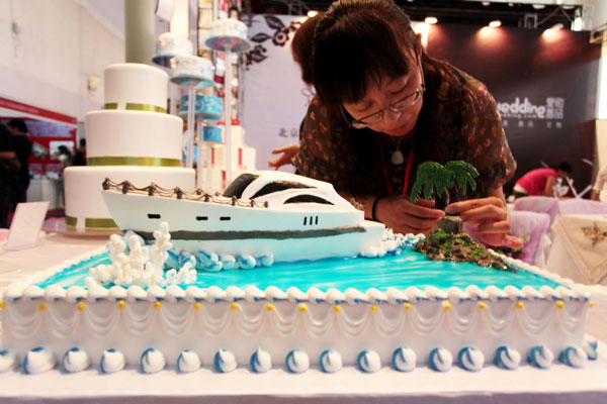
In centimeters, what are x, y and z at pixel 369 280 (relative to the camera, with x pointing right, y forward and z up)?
(16, 90, -19)

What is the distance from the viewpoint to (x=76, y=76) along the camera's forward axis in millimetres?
3801

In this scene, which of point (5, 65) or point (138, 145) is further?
point (5, 65)

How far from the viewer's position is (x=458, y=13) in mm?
6652

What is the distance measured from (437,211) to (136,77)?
6.14 ft

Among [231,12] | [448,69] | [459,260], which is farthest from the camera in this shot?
[231,12]

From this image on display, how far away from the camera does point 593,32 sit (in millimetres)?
6098

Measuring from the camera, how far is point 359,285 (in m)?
0.85

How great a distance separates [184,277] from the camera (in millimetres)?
841

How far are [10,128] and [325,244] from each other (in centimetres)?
315

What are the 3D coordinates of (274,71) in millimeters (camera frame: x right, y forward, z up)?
(-459, 5906, 2085)

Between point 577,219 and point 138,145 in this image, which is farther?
point 577,219

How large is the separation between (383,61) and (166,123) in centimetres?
148

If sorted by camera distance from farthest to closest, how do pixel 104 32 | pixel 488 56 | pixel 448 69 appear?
1. pixel 488 56
2. pixel 104 32
3. pixel 448 69

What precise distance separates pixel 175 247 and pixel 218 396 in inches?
18.0

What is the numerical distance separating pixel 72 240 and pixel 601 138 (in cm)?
753

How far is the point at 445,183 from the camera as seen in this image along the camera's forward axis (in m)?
1.07

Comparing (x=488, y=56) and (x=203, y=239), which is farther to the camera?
(x=488, y=56)

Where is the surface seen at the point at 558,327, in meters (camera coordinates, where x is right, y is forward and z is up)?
(0.54, 0.79, -0.27)

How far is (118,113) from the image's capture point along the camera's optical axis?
205 centimetres

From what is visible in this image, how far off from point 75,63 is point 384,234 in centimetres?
389

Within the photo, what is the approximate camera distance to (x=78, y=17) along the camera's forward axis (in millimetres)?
3736

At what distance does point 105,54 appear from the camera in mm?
4238
